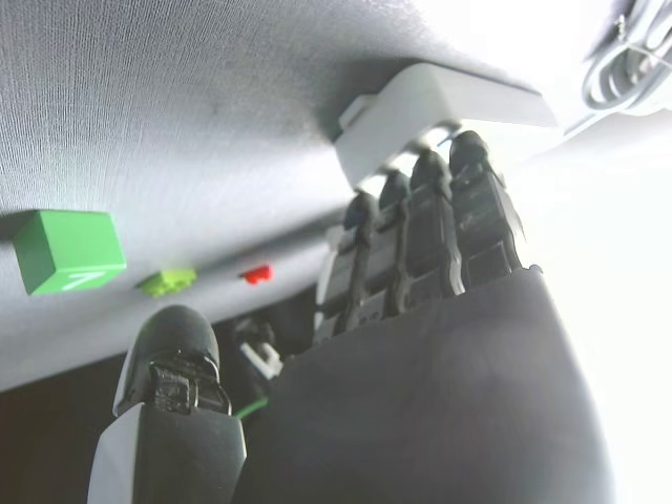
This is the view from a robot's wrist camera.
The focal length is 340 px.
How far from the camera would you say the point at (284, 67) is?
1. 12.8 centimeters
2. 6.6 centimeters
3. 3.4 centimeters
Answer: 1
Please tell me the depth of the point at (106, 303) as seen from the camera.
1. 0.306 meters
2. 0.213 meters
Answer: 1
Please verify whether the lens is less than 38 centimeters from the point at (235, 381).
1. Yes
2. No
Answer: 2
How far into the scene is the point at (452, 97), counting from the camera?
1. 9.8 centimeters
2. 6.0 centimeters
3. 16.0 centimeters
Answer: 3
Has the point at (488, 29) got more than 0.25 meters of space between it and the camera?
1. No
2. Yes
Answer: 1
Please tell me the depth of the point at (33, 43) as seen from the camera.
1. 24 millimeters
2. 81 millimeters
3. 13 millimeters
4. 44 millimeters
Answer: 2
